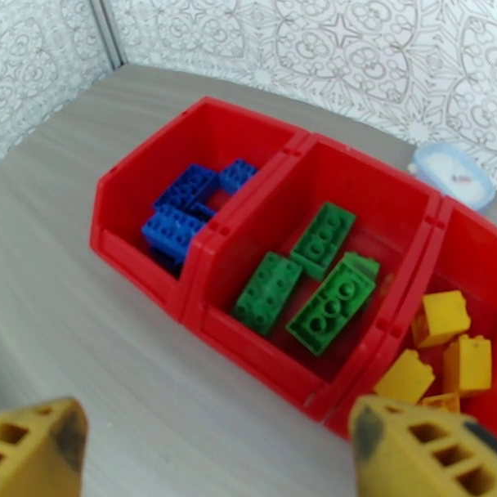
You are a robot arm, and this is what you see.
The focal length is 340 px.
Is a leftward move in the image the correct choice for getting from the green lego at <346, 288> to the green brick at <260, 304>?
yes
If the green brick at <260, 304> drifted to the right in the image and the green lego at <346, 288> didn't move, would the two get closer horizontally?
yes
